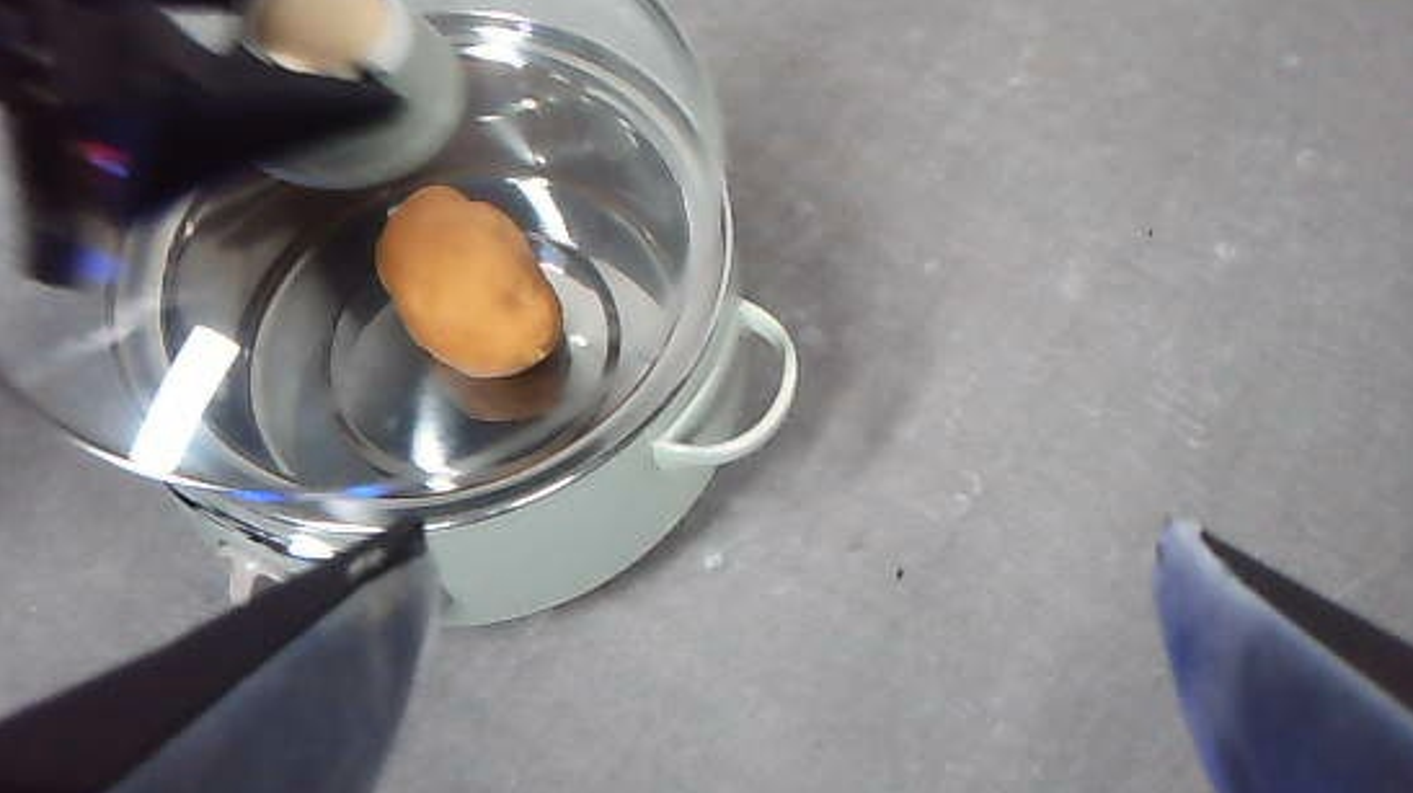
Q1. At which pixel can you see the pot, and how far away, in meters?
A1. <590, 561>, 0.467 m

